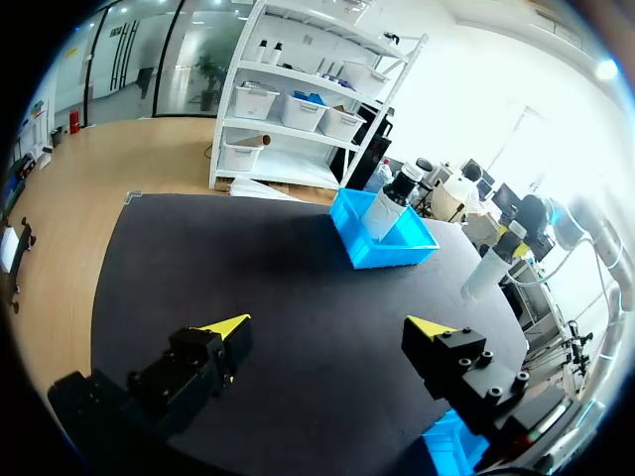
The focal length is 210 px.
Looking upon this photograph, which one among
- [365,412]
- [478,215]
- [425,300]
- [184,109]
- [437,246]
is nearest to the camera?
[365,412]

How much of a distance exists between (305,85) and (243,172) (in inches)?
35.47

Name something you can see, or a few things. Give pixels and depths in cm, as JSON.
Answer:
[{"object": "held bottle", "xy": [493, 269], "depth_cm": 31.3}]

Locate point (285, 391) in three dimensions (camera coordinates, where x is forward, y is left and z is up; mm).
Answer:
(205, 51, -183)

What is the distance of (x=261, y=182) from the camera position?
1607 millimetres

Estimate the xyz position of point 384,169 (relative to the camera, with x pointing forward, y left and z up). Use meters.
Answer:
(1.972, -0.582, 0.739)

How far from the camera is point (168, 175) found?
1.346 m

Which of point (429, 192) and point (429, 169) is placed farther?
point (429, 169)

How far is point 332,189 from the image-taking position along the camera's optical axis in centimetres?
200.4

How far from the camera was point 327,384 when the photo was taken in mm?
232

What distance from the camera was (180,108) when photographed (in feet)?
6.354

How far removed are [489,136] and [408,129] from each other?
1.485m

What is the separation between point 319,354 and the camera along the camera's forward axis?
0.259 m

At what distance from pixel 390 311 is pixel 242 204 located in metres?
0.353

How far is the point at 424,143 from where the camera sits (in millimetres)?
2194

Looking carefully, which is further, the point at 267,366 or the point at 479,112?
the point at 479,112

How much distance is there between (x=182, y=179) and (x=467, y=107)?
10.697ft

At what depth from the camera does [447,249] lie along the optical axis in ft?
2.108
